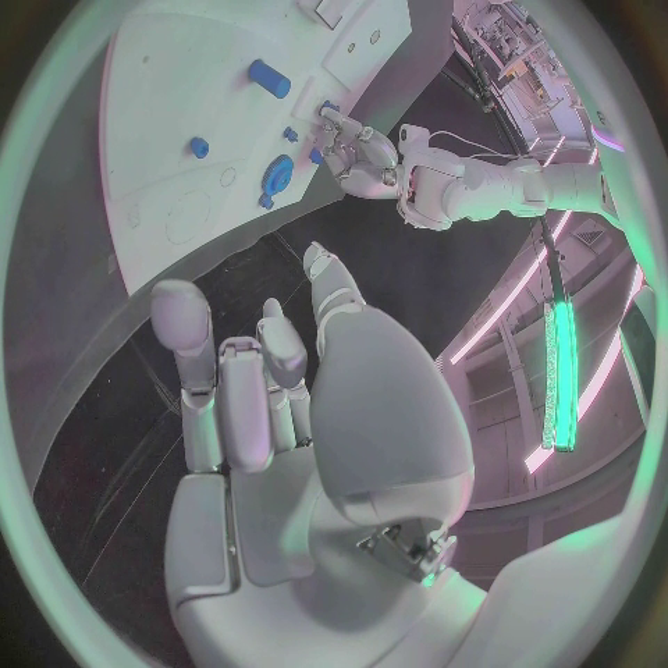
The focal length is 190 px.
The real-world distance between the surface at 363,241 and the surface at 490,359 is approximately 2890 millimeters.
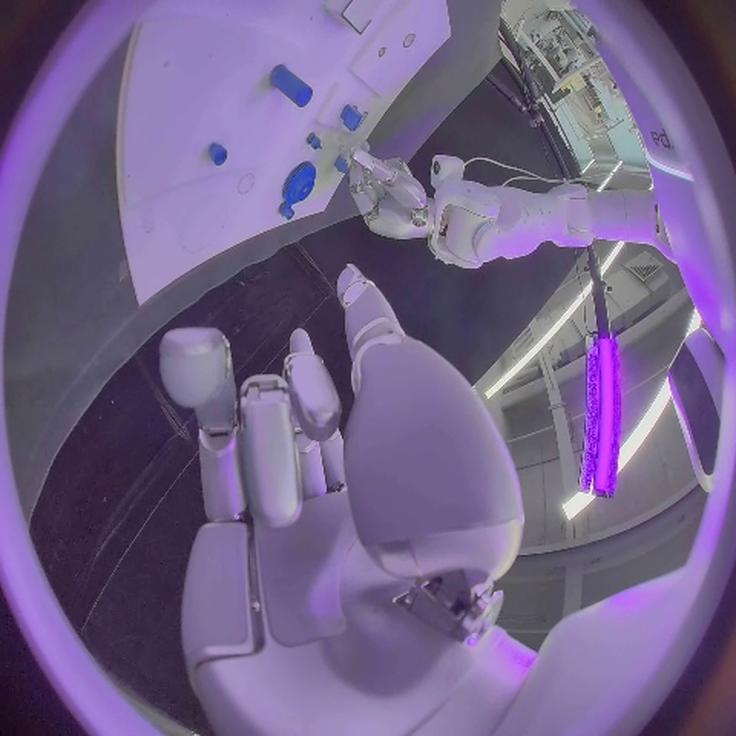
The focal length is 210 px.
The real-world distance between the surface at 532,394 and the surface at 529,272 is approximately 2304 millimeters.
